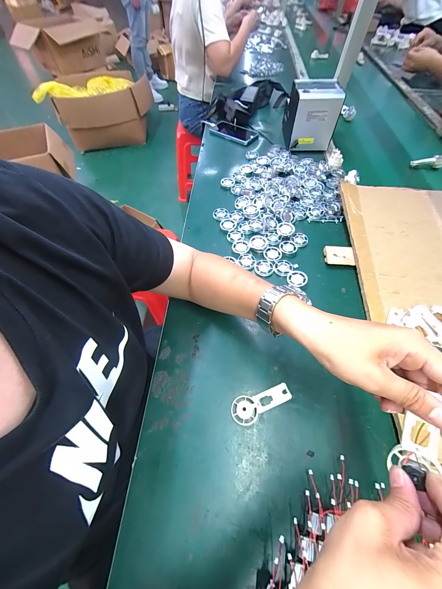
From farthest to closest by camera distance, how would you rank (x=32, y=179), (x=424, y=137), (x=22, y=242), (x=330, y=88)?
(x=424, y=137) → (x=330, y=88) → (x=32, y=179) → (x=22, y=242)

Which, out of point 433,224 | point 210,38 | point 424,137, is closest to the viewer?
point 433,224

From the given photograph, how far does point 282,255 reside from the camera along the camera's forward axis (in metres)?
0.504

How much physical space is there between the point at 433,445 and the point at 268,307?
185 millimetres

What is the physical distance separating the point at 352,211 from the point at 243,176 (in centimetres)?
30.7

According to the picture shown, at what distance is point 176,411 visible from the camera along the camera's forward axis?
354mm

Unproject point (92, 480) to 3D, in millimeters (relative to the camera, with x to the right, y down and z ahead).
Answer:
(-130, 189, 234)

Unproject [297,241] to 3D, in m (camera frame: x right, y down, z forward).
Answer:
(0.173, -0.121, 0.522)

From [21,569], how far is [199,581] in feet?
0.677

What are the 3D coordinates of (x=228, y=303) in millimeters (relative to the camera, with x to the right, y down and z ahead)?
(11, 13, 342)

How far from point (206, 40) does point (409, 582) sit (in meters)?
1.572

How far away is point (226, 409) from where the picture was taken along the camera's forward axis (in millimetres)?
354

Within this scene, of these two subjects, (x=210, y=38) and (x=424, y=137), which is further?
(x=210, y=38)

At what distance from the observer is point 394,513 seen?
0.174 metres

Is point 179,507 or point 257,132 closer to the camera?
point 179,507

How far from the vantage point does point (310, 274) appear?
1.567 ft

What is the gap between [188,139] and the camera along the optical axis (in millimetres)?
1386

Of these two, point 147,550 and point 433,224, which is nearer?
point 147,550

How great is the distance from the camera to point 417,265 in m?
0.465

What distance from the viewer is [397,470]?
0.200 m

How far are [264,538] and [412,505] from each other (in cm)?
19.3

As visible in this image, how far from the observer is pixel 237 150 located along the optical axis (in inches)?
30.39

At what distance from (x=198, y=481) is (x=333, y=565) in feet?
0.666
